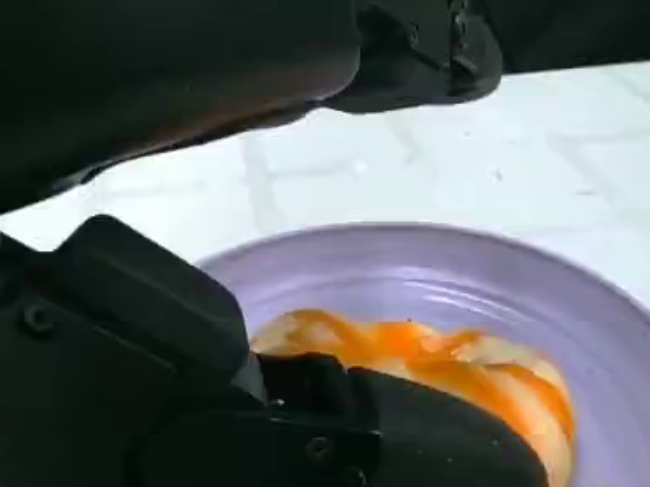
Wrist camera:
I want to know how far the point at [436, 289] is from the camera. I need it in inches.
10.9 in
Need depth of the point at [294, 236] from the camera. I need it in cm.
28.6 cm
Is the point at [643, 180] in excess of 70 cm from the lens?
no
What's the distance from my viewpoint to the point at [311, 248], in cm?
28.7 cm
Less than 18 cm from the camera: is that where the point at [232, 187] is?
no
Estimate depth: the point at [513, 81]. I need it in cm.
51.2 cm
